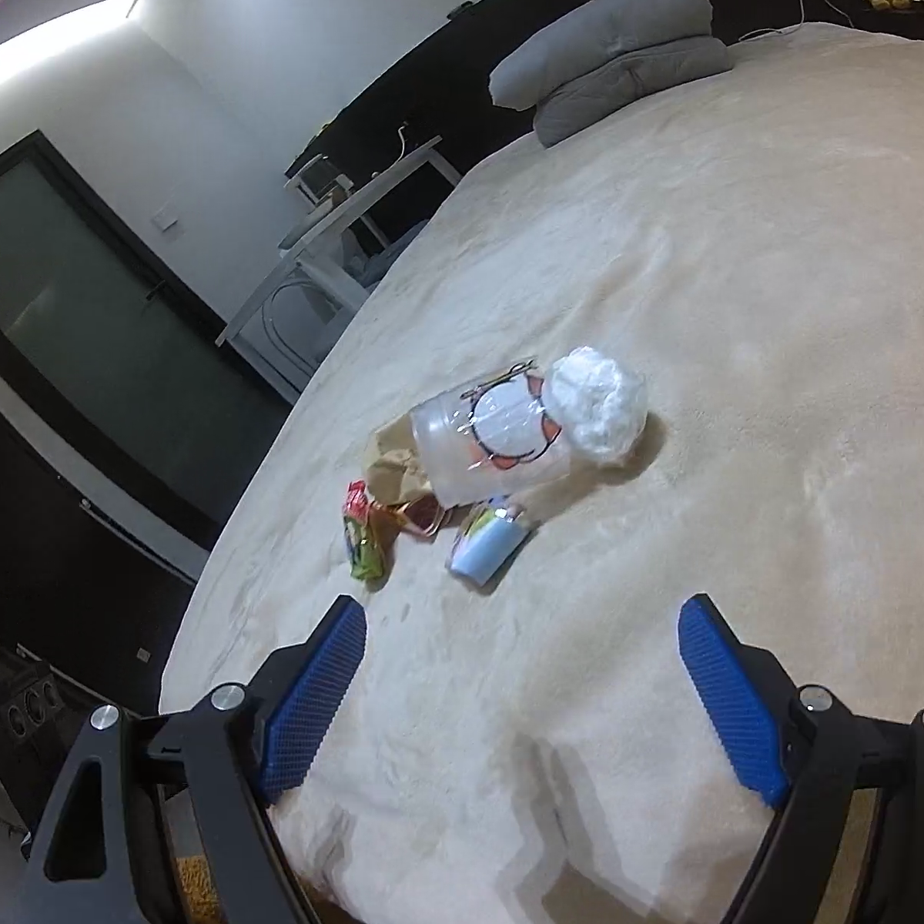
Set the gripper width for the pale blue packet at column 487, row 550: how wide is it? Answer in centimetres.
3.0 cm

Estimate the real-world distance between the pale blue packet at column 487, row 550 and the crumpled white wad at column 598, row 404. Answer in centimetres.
9.4 cm

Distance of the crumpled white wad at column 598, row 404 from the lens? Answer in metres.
0.226 m

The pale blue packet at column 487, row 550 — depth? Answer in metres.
0.244 m

